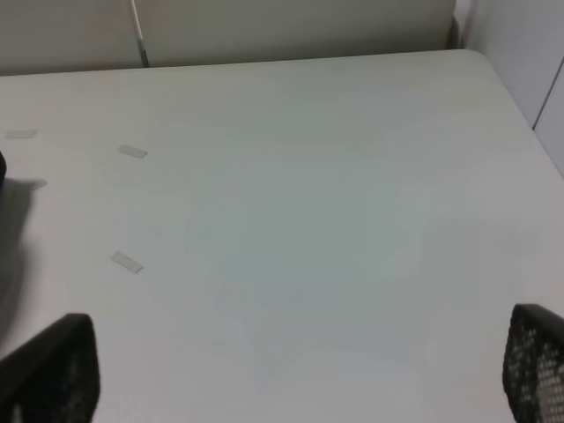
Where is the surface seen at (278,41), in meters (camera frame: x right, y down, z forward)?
(-0.008, -0.225, 0.713)

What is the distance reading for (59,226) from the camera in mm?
491

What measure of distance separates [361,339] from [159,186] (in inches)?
9.78

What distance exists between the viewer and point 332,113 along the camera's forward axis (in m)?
0.607

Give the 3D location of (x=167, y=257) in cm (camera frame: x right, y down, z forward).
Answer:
(-10.0, 3.9, 46.6)

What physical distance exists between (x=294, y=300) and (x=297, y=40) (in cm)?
40.9

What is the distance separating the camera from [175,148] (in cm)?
56.7

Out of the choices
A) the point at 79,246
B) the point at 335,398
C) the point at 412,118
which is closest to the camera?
the point at 335,398

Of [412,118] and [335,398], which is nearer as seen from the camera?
[335,398]

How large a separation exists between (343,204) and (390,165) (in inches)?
2.99

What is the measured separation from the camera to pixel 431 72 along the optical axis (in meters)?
0.662

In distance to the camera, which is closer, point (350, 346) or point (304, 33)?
point (350, 346)

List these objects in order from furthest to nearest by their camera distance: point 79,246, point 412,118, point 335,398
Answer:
1. point 412,118
2. point 79,246
3. point 335,398

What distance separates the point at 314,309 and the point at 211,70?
378mm

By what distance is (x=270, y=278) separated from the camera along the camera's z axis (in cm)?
45.0

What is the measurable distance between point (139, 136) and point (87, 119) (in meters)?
0.072

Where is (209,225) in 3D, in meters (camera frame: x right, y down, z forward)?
(-0.068, 0.012, 0.492)

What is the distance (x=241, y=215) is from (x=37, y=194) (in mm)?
200

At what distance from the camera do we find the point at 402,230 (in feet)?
1.587

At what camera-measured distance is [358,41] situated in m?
0.722

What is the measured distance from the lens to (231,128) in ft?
1.935

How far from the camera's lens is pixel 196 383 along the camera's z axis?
38.5cm

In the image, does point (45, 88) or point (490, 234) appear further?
point (45, 88)
